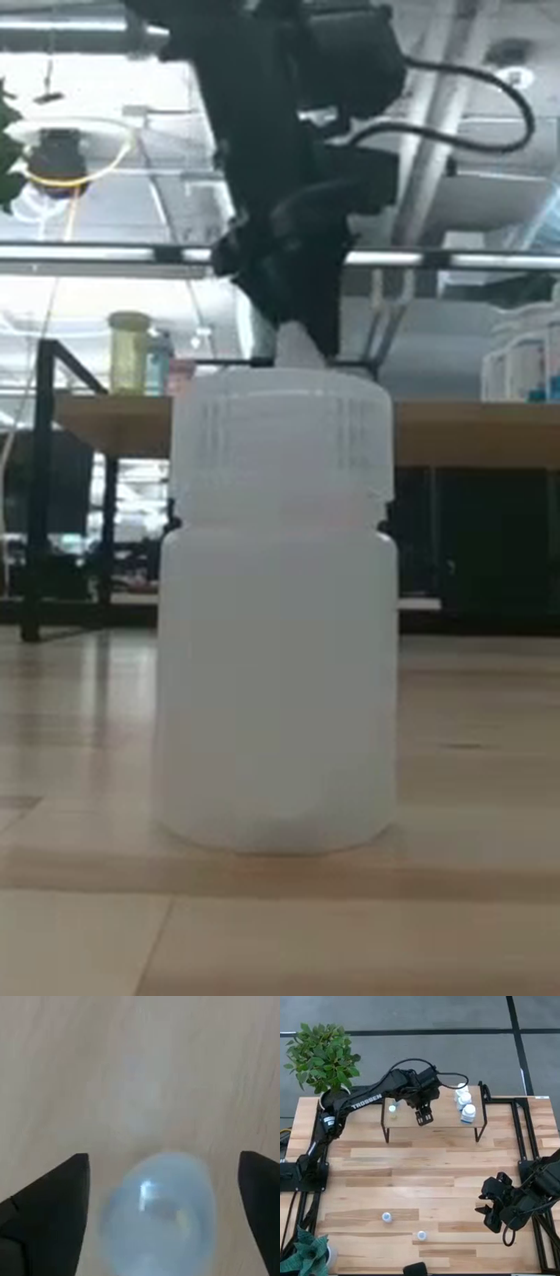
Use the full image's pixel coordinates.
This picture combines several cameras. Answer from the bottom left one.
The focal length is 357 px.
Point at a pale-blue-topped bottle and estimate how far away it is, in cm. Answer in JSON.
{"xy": [159, 1220], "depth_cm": 14.3}
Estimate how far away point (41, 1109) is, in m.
0.161
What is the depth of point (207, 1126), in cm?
14.6
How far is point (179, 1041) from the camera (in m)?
0.149
